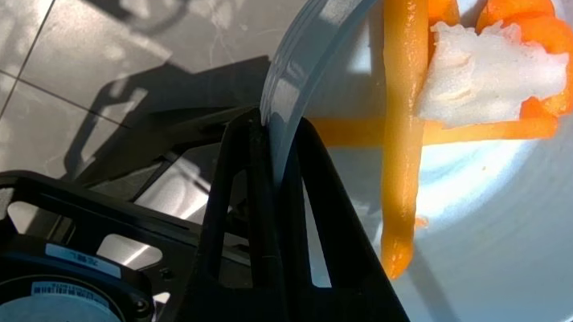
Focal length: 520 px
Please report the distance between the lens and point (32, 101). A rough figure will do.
0.71m.
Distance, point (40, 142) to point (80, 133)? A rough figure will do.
0.06m.
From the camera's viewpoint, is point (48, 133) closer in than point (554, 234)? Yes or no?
No.
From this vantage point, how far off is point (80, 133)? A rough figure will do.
0.75m.
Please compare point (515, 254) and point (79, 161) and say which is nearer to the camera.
Point (515, 254).
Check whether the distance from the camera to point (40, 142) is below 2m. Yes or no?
Yes.
